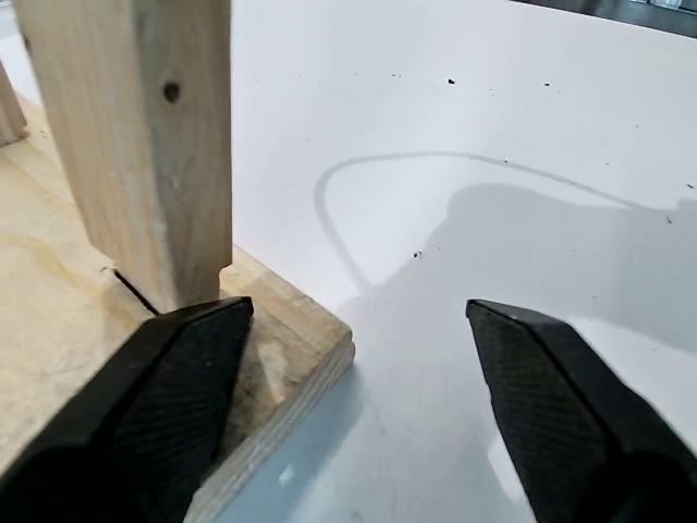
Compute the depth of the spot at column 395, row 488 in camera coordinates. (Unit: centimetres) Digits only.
9.3
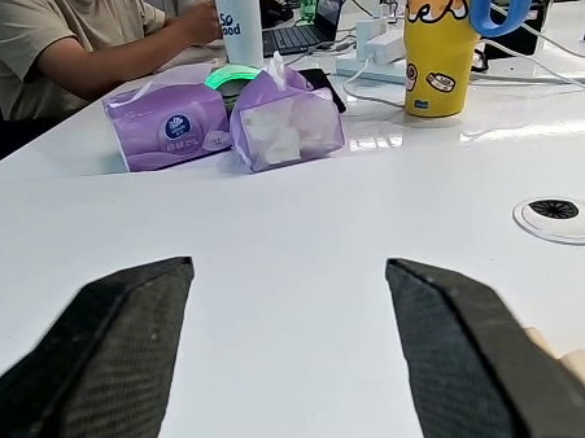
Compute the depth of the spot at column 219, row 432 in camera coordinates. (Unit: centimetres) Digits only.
16.7
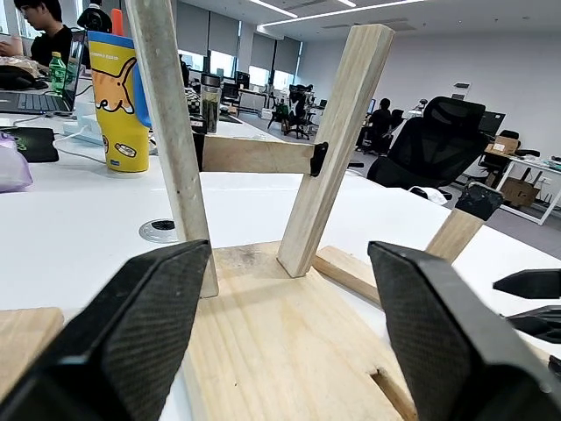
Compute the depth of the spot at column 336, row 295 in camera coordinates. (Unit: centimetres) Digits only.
24.3
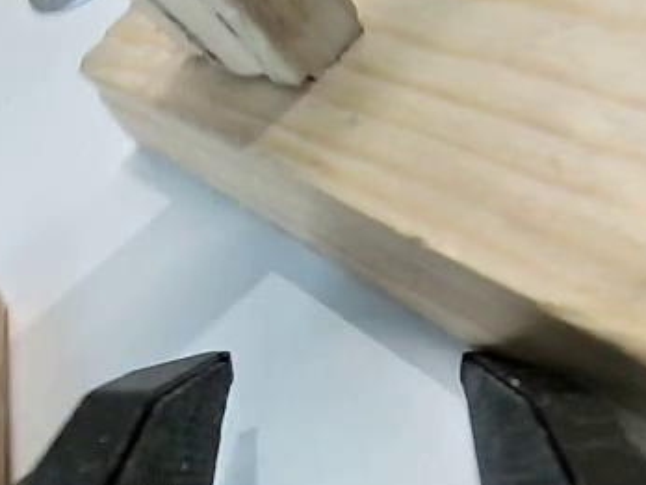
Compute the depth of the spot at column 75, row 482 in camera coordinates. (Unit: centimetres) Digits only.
5.8
